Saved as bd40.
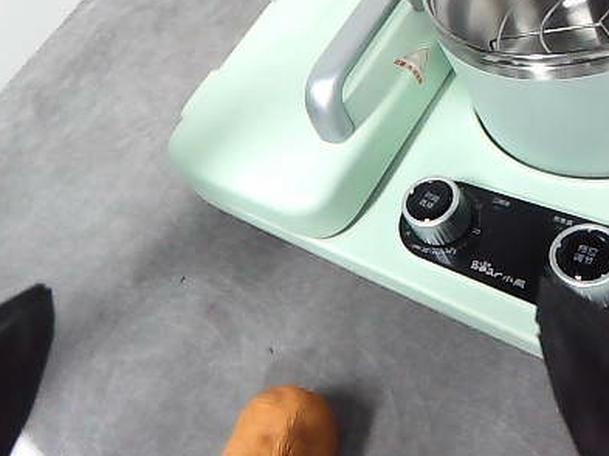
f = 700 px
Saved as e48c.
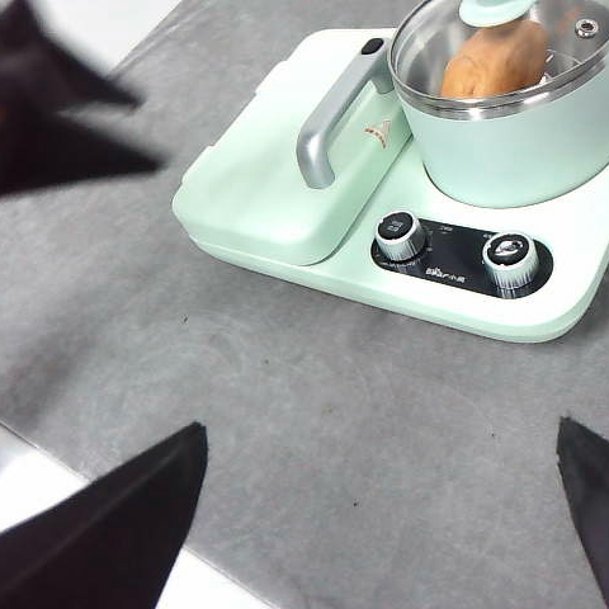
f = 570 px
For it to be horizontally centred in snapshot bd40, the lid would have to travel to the left.
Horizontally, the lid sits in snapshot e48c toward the right.
